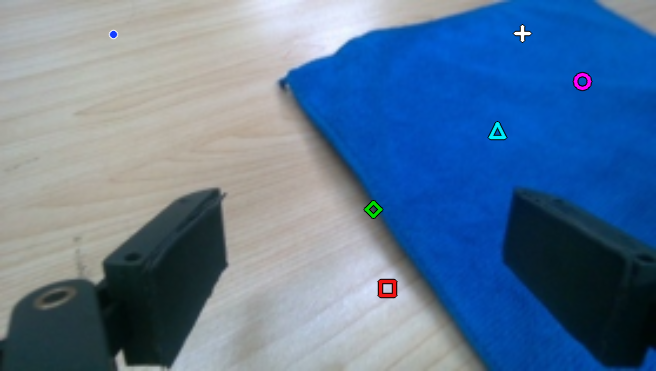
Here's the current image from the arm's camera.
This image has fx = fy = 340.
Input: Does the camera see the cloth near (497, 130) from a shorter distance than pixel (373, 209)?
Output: no
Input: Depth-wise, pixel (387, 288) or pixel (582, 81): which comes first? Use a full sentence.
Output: Out of pixel (387, 288) and pixel (582, 81), closest to the camera is pixel (387, 288).
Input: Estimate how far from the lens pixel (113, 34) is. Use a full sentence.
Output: The scene depth at pixel (113, 34) is 228 mm.
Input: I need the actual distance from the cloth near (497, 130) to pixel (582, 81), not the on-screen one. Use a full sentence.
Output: Between the cloth near (497, 130) and pixel (582, 81), the distance is 91 mm.
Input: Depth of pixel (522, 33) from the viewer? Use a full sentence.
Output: Pixel (522, 33) has a depth from the camera of 258 mm.
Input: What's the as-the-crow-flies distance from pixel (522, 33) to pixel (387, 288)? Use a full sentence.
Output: The Euclidean distance from pixel (522, 33) to pixel (387, 288) measures 235 mm.
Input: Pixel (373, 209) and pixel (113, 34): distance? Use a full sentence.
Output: The distance from pixel (373, 209) to pixel (113, 34) is 215 mm.
